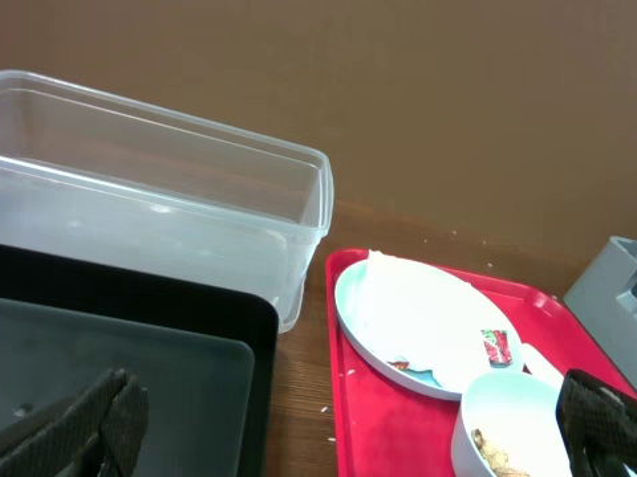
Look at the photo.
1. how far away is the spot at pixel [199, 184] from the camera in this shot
Seen from the camera, the spot at pixel [199, 184] lies at a depth of 47.8 cm.
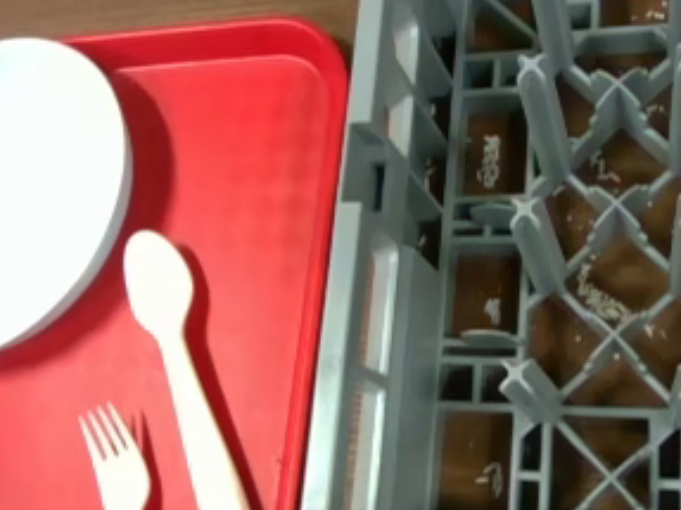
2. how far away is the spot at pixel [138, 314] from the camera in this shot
Seen from the camera, the spot at pixel [138, 314] lies at a depth of 38.5 cm.
